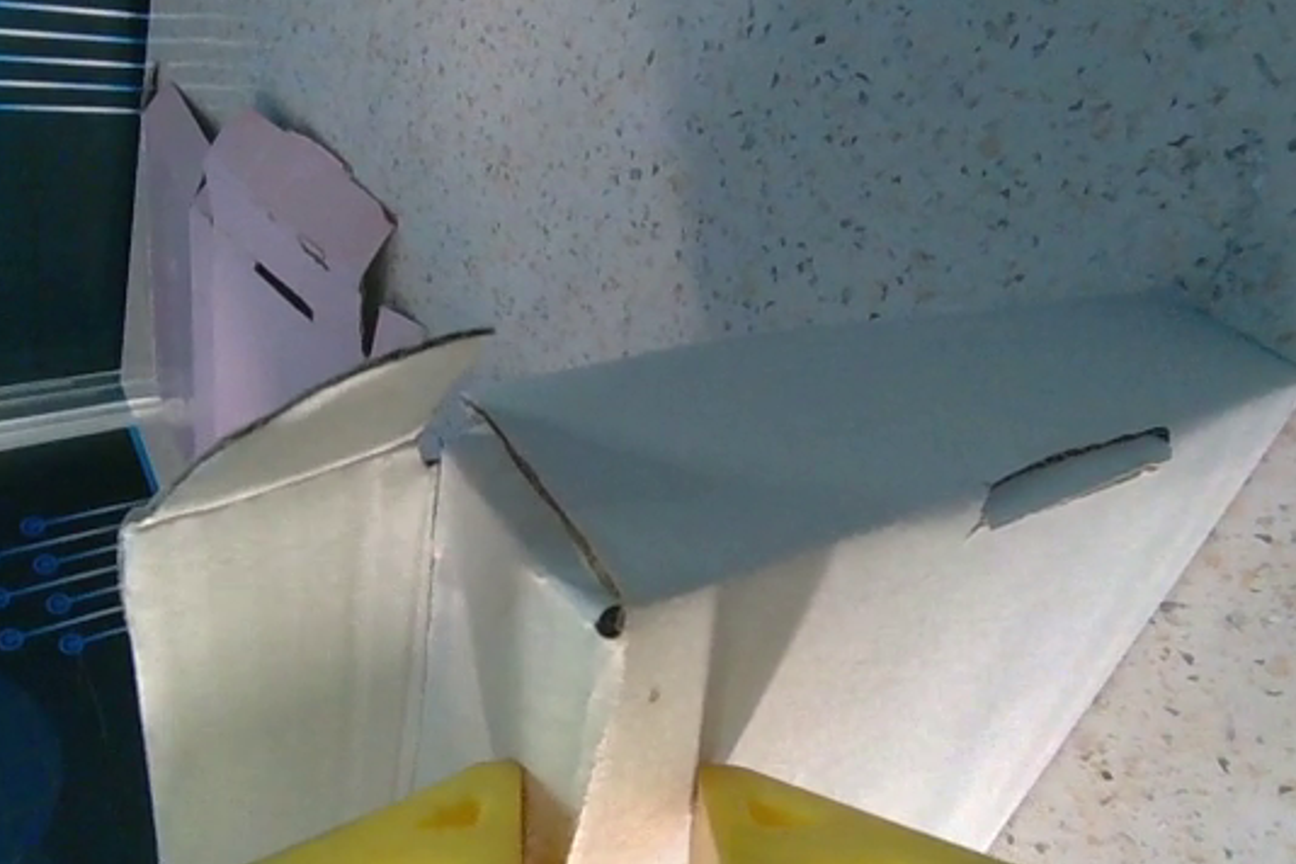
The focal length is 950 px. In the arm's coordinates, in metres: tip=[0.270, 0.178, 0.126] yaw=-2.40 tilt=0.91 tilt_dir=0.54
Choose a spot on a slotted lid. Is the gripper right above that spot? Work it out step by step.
Slotted lid: pixel (870, 445)
Spot straight below the gripper: (619, 818)
Error right in the image ≈ 0.004 m
Error up in the image ≈ 0.034 m
Image right, in the arm's axes = (cos(yaw), sin(yaw)) = (cos(-2.40), sin(-2.40)) = (-0.737, -0.675)
Image up, in the arm's axes = (-sin(yaw), cos(yaw)) = (0.675, -0.737)
Move = error right · image right + error up · image up = 0.004 · (-0.737, -0.675) + 0.034 · (0.675, -0.737) = (0.020, -0.028) m
Goal = tip + move = (0.270, 0.178) + (0.020, -0.028) = (0.290, 0.150) m
Distance to move = √(0.020² + (-0.028)²) = 0.034 m
Lined up (within 0.02 m)? 0.034 ≥ 0.02, so no
